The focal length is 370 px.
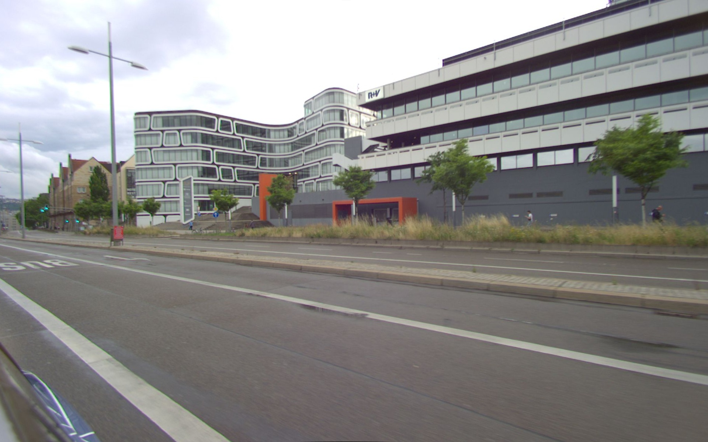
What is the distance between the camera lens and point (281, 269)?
1131 centimetres

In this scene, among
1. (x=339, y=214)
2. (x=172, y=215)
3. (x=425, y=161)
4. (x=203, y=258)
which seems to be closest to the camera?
(x=203, y=258)

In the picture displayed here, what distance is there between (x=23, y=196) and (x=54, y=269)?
155 ft

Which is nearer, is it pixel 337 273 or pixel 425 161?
pixel 337 273

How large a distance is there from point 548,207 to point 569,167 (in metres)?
4.18

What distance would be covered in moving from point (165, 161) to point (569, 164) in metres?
74.6

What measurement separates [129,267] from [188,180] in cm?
6124

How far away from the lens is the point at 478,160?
22442 millimetres

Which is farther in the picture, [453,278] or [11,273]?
[11,273]

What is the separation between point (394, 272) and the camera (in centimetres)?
911

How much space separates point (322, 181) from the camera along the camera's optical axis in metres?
78.7

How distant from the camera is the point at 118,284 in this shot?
354 inches

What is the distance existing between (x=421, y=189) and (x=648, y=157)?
29.9 metres

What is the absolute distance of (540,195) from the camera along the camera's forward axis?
37084mm

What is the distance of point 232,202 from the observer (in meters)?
41.8

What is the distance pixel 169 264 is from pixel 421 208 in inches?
1428

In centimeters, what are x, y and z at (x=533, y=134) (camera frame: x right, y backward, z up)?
(1804, -3601, 808)

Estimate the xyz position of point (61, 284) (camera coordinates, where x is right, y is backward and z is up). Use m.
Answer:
(-7.03, -9.01, -1.55)

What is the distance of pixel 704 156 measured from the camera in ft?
96.0

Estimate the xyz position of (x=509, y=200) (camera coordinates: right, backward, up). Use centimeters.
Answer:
(1713, -3905, 195)

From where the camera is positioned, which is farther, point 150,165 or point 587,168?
point 150,165

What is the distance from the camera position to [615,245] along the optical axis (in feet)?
52.1

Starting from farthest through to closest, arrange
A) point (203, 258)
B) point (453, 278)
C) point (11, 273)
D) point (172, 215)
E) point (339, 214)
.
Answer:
point (172, 215) > point (339, 214) > point (203, 258) > point (11, 273) > point (453, 278)
